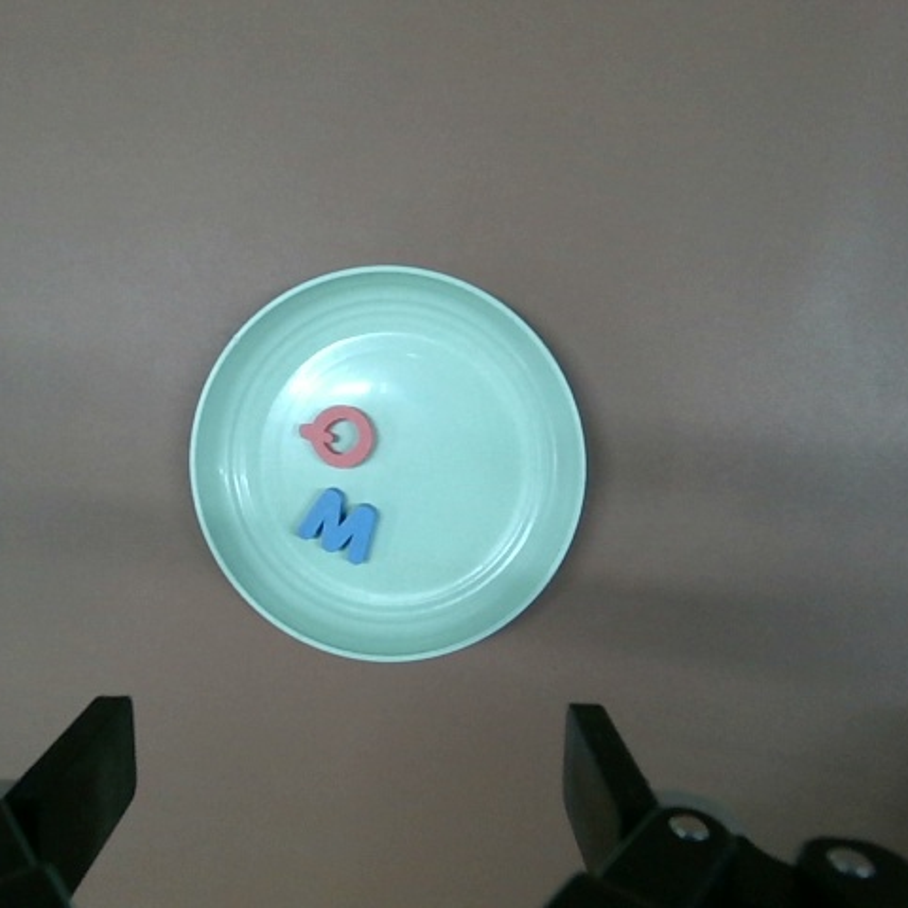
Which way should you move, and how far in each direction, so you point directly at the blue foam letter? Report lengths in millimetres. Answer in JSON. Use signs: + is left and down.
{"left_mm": 19, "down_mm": -7}

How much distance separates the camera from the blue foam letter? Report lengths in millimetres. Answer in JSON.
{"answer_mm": 387}

